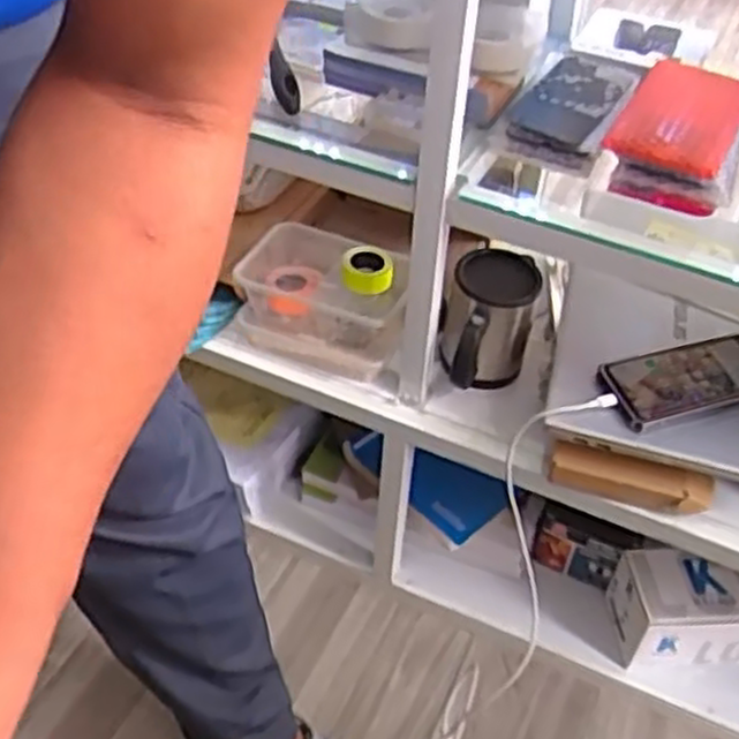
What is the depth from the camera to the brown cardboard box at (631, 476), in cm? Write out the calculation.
Opposite edges: (549, 460), (712, 500)
True span parallel to the image plane ≈ 15.3 cm
Span in the image = √((712 − 549)² + (500 − 460)²) = 168 px
Focal length ≈ 910 px
Distance = focal length × true span ÷ span in the image = 910 × 15.3 ÷ 168 = 82.9 cm
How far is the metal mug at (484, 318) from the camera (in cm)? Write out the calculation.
Opposite edges: (500, 248), (467, 388)
True span parallel to the image plane ≈ 14.7 cm
Span in the image = √((500 − 467)² + (388 − 248)²) = 144 px
Distance = focal length × true span ÷ span in the image = 910 × 14.7 ÷ 144 = 92.9 cm
